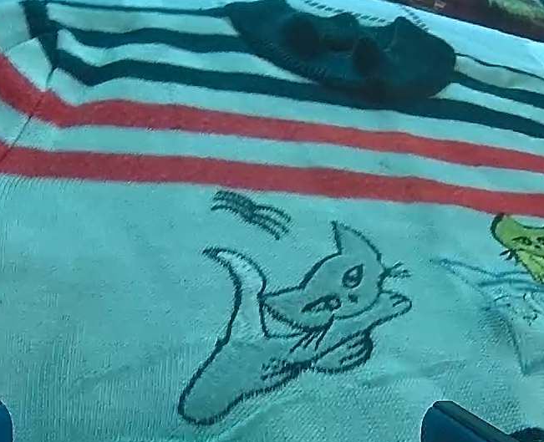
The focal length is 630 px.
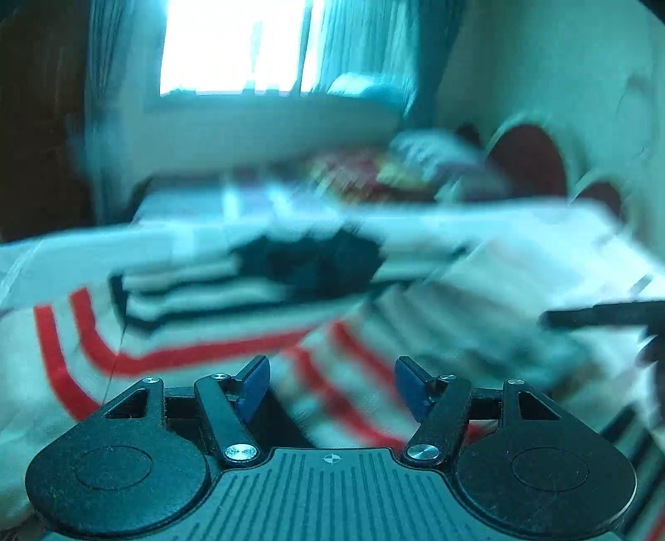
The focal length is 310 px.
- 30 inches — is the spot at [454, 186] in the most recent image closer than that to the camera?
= no
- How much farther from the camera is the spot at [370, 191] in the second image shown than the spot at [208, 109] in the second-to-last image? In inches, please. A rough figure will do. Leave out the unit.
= 38
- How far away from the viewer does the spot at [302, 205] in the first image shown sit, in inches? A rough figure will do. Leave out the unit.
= 10
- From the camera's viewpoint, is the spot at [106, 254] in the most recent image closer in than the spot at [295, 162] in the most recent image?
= yes
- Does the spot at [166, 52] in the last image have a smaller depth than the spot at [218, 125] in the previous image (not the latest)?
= no
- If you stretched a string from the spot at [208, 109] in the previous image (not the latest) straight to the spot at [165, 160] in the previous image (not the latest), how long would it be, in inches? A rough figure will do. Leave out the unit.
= 2
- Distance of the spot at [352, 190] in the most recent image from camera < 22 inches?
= no
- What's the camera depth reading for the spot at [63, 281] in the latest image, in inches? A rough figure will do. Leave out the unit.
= 8
